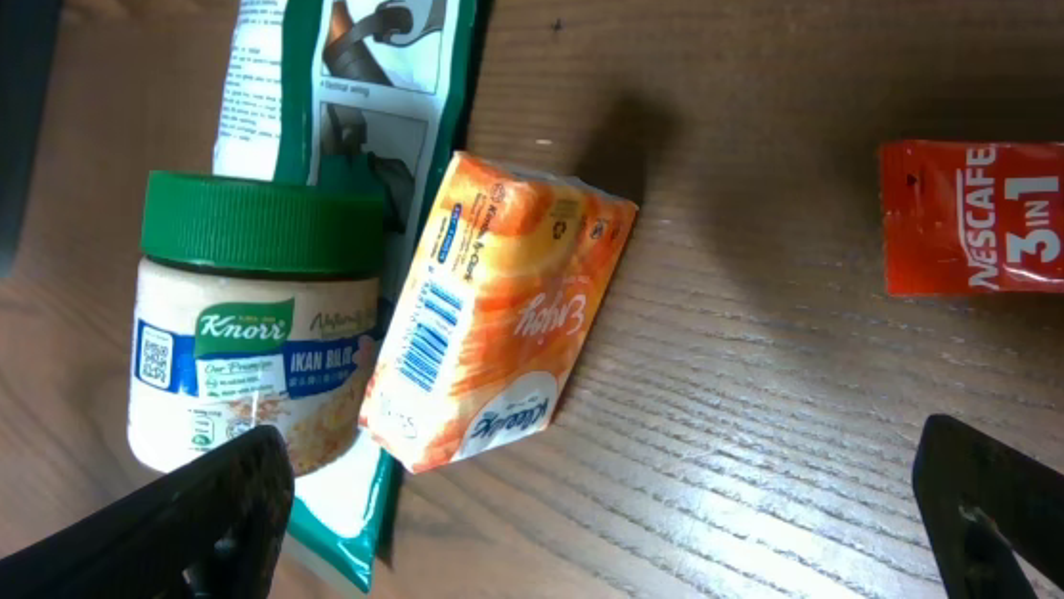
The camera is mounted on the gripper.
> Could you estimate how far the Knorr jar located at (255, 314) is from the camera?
16.5 cm.
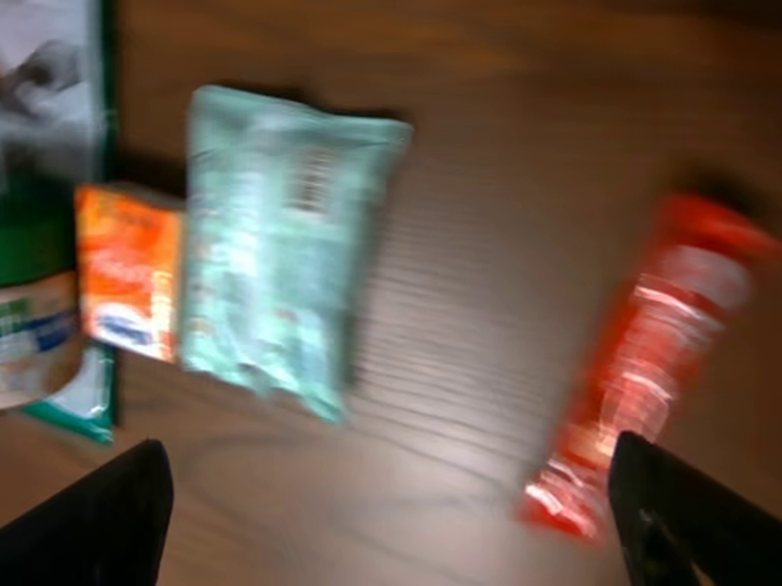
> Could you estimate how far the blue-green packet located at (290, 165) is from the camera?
20.6 cm.
